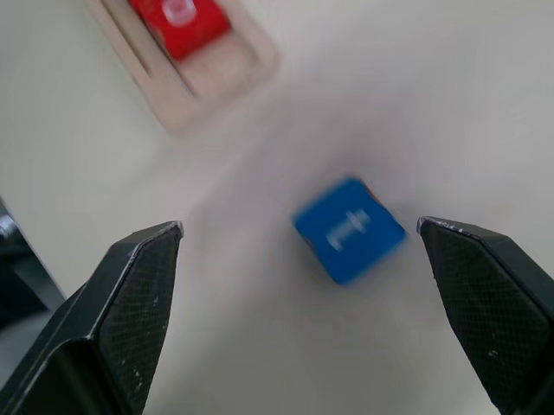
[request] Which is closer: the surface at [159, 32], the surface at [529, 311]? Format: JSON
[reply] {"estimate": "surface at [529, 311]"}
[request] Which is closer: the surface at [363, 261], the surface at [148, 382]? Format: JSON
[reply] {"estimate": "surface at [148, 382]"}
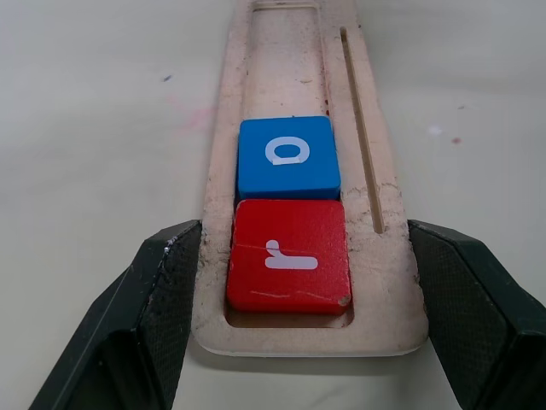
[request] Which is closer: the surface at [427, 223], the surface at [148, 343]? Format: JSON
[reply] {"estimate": "surface at [148, 343]"}
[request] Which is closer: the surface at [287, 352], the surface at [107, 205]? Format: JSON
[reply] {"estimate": "surface at [287, 352]"}
